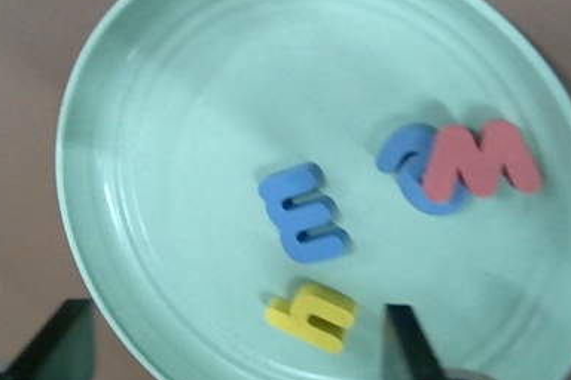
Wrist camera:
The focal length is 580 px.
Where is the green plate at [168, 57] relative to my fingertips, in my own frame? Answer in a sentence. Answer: It needs 30 millimetres left, 82 millimetres up and 63 millimetres forward.
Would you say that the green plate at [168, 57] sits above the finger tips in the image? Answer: Yes.
